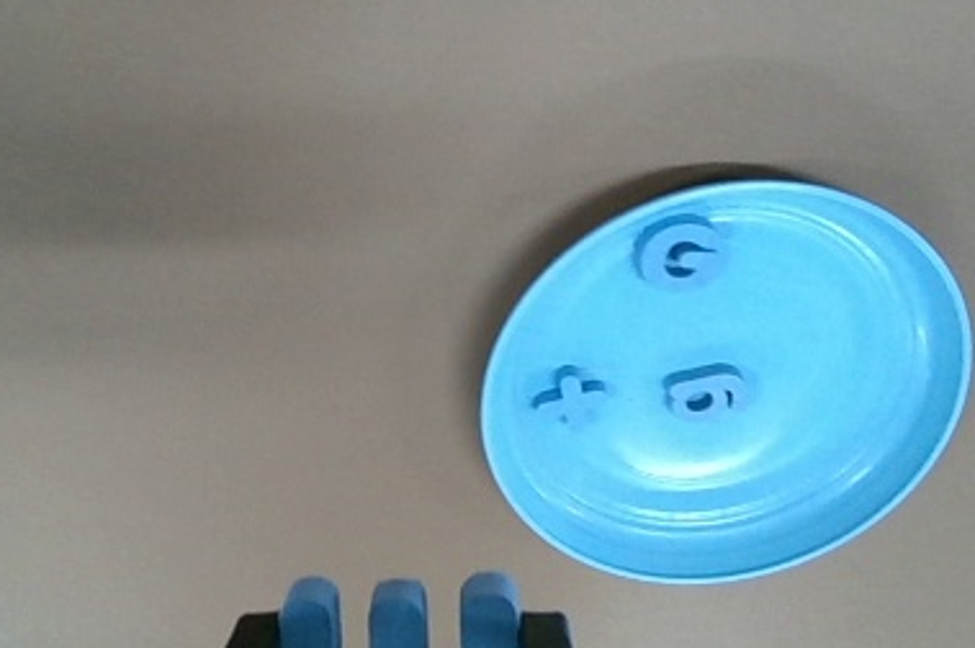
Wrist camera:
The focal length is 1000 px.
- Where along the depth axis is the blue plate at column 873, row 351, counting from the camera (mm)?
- 415 millimetres
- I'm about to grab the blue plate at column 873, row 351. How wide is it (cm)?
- 19.6 centimetres
